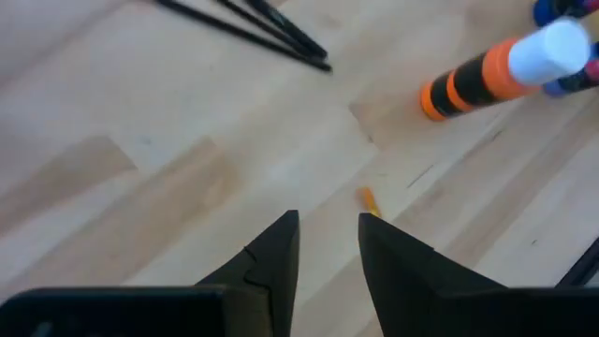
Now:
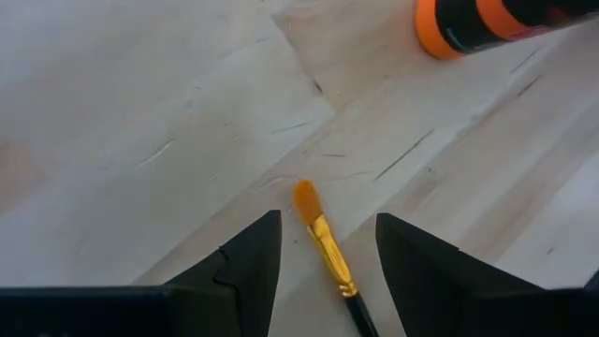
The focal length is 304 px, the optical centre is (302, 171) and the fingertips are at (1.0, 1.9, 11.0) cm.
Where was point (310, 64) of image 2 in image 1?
[365, 127]
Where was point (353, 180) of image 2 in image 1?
[393, 188]
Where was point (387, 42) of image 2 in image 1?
[407, 113]
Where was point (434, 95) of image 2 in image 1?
[436, 141]
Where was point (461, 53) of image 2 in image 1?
[447, 118]
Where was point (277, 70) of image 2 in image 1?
[348, 131]
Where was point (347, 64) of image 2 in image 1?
[385, 126]
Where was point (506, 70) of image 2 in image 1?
[480, 126]
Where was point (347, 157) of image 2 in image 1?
[388, 175]
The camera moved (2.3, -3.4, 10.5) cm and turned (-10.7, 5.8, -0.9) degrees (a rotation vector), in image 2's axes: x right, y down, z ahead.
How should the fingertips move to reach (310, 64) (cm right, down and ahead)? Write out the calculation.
Match in image 1: (365, 127)
Lens distortion: small
Corrected for the turn = (365, 127) rotated by (10.7, -5.8, 0.9) degrees = (337, 69)
Disparity in x = 337 - 310 = 27 px
Pixels from centre = 337 - 302 = 35 px
Depth = (focal length * move right - pixels from centre * move ahead) / disparity = (304 * 2.3 - 35 * 10.5) / 27 = (699.2 - 367.5) / 27 = 331.7 / 27 = 12.3 cm
Right of the camera = (x - centre x) * depth / focal length = (310 - 302) * 12.3 / 304 = 0.3 cm
Down from the camera = (y - centre y) * depth / focal length = (64 - 171) * 12.3 / 304 = -4.3 cm
From the fingertips = (right, down, depth) - fingertips = (0.3, -4.3, 12.3) - (1.0, 1.9, 11.0) = (-0.7, -6.2, 1.3) cm
Between the fingers? no
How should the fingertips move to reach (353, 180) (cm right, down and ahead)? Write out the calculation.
Match in image 1: (393, 188)
Lens distortion: small
Corrected for the turn = (393, 188) rotated by (10.7, -5.8, 0.9) degrees = (361, 132)
Disparity in y = 132 - 180 = -48 px
Pixels from centre = 132 - 171 = -39 px
Depth = (focal length * move down - pixels from centre * move ahead) / disparity = (304 * (-3.4) - (-39) * 10.5) / (-48) = (-1033.6 - (-409.5)) / (-48) = -624.1 / (-48) = 13.0 cm
Right of the camera = (x - centre x) * depth / focal length = (353 - 302) * 13.0 / 304 = 2.2 cm
Down from the camera = (y - centre y) * depth / focal length = (180 - 171) * 13.0 / 304 = 0.4 cm
From the fingertips = (right, down, depth) - fingertips = (2.2, 0.4, 13.0) - (1.0, 1.9, 11.0) = (1.2, -1.5, 2.0) cm
Between the fingers? no
